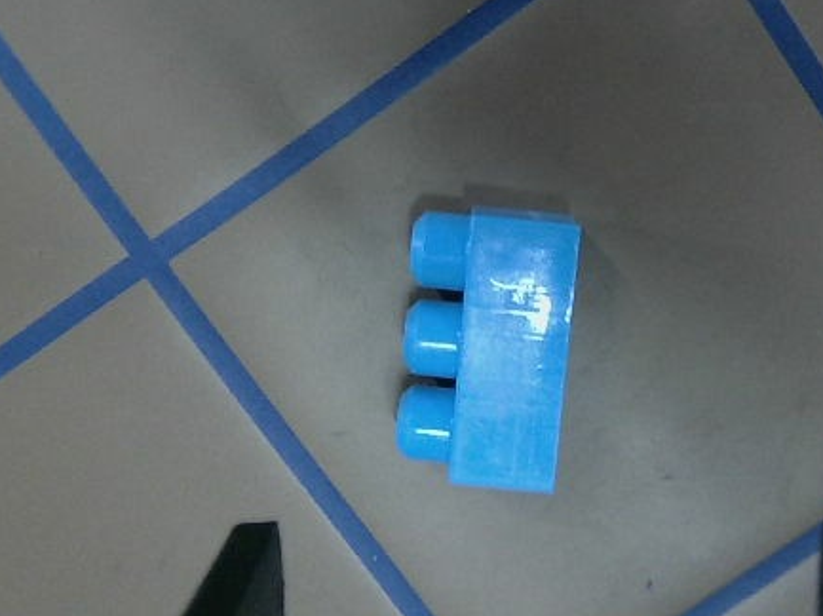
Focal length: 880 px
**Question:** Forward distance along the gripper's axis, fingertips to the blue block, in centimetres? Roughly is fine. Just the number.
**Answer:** 14

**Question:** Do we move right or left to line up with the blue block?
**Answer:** left

